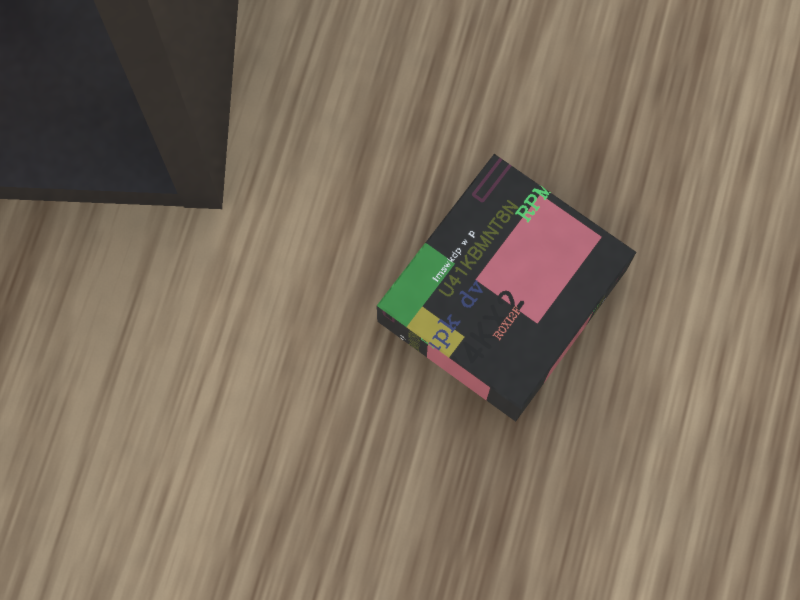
the surface at 183,194 camera distance (cm): 61.9
measured depth of the surface at 463,248 (cm): 60.2
3D dist the box at 504,286 to the surface at 218,446 (cm): 13.4
est. distance the surface at 464,350 to the surface at 526,403 (cm): 3.3
the box at 504,286 camera distance (cm): 59.8
the surface at 526,403 range from camera (cm): 59.2
depth to the surface at 551,250 (cm): 60.2
